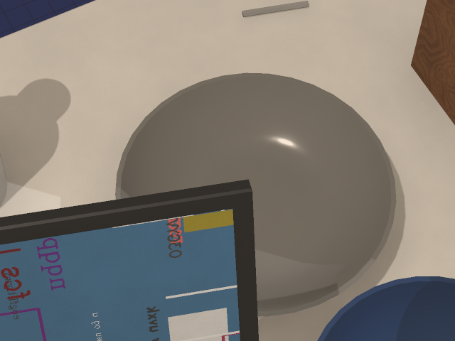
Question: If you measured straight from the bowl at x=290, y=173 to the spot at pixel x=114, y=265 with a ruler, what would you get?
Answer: 25.8 centimeters

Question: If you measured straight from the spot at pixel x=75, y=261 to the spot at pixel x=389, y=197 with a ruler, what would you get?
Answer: 26.2 centimeters

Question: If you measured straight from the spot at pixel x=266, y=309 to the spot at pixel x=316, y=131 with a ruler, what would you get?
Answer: 13.3 centimeters

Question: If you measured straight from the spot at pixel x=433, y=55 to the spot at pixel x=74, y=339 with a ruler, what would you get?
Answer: 33.8 centimeters

